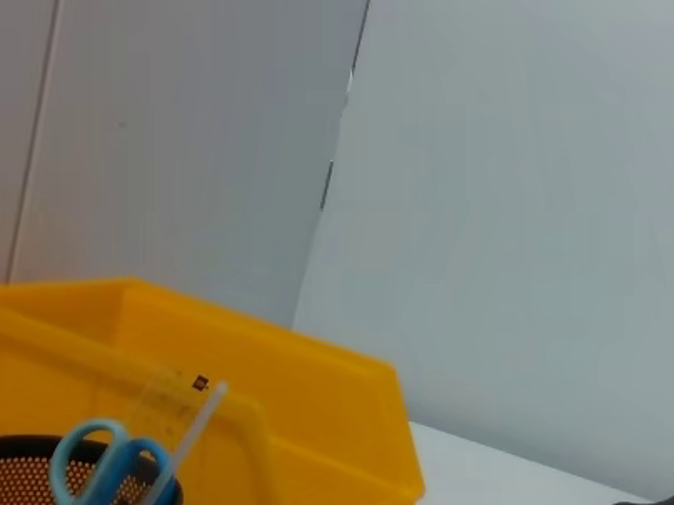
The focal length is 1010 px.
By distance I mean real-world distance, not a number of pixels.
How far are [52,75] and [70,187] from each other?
0.069 meters

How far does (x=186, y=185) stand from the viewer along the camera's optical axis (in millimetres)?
715

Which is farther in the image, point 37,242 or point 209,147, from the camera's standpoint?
point 209,147

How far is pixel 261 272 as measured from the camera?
860 millimetres

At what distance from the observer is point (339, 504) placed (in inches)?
21.53

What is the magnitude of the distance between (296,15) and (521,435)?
40.3 cm

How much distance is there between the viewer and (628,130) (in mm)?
834

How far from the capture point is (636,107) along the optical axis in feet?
2.725

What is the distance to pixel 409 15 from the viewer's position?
0.895m

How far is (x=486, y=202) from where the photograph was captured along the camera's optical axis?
88.0 centimetres

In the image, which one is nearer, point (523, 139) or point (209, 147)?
point (209, 147)

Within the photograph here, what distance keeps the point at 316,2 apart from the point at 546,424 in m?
0.404

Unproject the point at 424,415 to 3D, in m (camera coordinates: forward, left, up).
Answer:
(0.911, -0.079, -0.148)

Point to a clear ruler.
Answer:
(191,422)

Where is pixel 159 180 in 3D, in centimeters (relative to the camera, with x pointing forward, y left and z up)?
(68.3, 11.7, 4.7)

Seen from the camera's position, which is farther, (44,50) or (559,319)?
(559,319)

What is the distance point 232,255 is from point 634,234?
1.087ft

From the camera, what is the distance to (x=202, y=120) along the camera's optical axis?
71.2 centimetres
